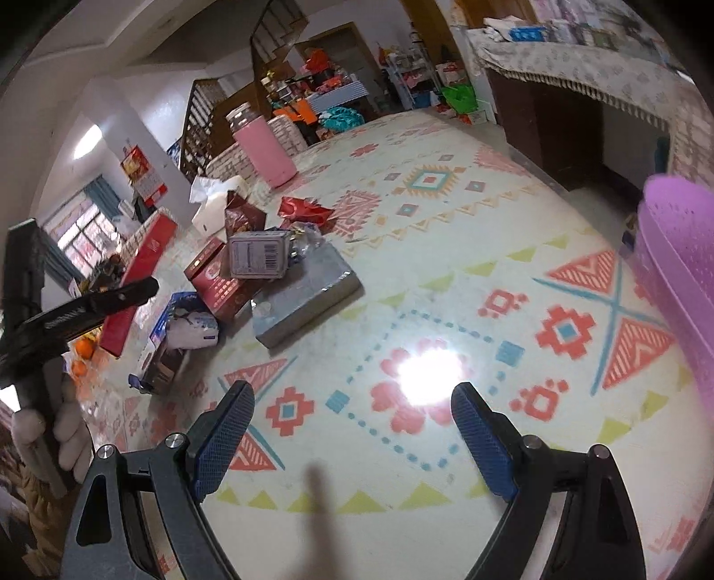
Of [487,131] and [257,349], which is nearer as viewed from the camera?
[257,349]

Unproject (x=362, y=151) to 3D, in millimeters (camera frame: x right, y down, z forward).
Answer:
(17, -268, 417)

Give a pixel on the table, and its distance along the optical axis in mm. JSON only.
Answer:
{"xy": [446, 214], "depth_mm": 212}

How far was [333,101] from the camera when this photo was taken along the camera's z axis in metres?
2.198

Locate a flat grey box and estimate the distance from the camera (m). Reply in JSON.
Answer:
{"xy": [308, 295], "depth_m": 0.195}

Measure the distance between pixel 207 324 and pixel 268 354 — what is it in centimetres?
8.1

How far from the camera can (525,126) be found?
980mm

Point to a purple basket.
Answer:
(678, 268)

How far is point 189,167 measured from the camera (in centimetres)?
276.7

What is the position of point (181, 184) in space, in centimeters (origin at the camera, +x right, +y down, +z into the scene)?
(-190.4, -138.3, 239.4)

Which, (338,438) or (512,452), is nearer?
(512,452)

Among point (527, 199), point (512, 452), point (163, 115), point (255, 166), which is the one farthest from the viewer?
point (163, 115)

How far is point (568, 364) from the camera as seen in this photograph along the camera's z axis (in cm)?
10.3

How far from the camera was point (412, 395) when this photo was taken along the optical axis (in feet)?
0.441

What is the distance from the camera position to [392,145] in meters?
0.379

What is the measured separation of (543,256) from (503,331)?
2.56 inches

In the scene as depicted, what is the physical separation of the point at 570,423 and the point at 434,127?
459 mm

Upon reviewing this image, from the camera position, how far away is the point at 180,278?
0.440 m

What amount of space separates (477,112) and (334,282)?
122.61 inches

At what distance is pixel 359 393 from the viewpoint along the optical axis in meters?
0.149
